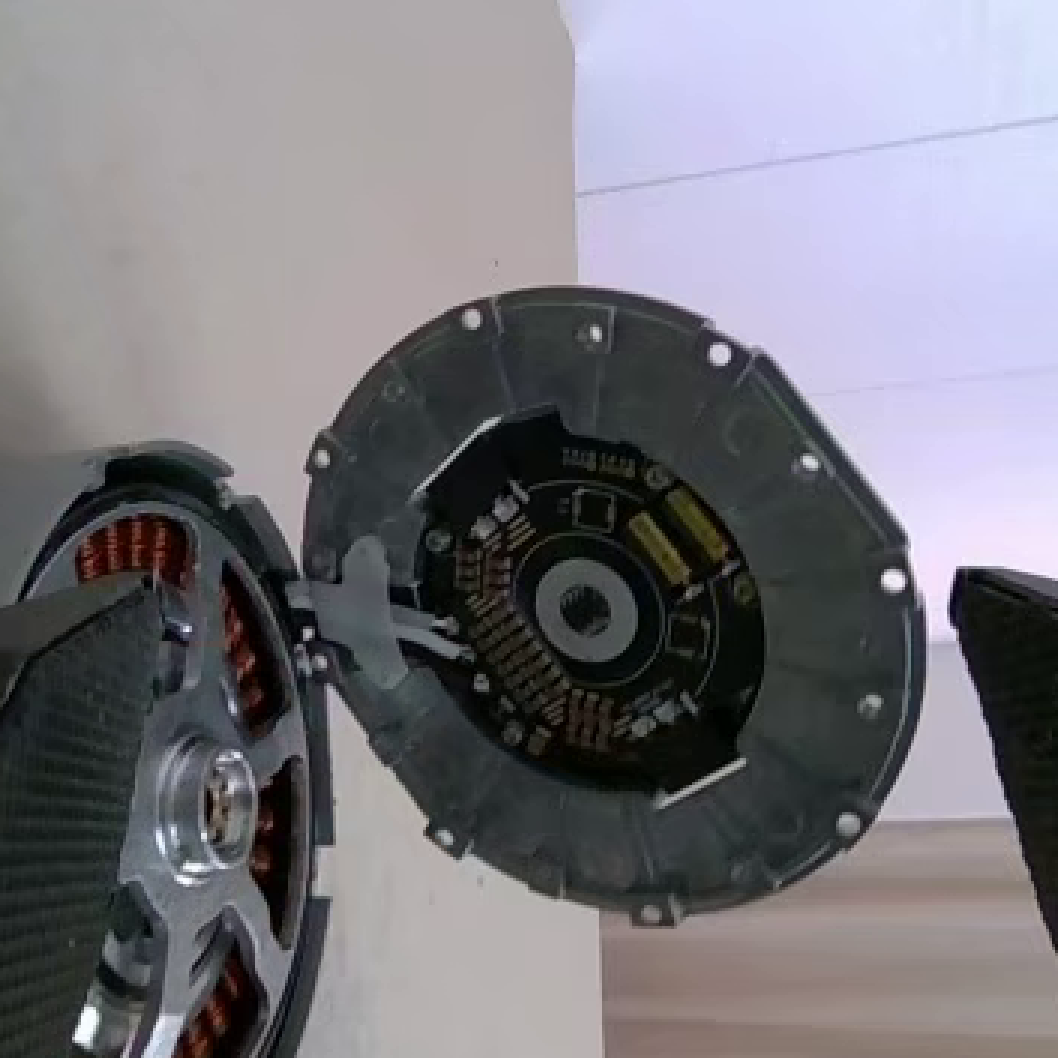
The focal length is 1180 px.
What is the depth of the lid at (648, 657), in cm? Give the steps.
Real size: about 7.8 cm
Edge pixels: (429, 322), (794, 879)
Size in the image = sqrt((794 - 429)^2 + (879 - 322)^2) = 666 px
Depth = focal length * real size / size in the image = 1180 * 7.8 / 666 = 13.8 cm
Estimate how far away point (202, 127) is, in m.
0.230
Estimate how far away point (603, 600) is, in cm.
14.3
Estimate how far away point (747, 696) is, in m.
0.135
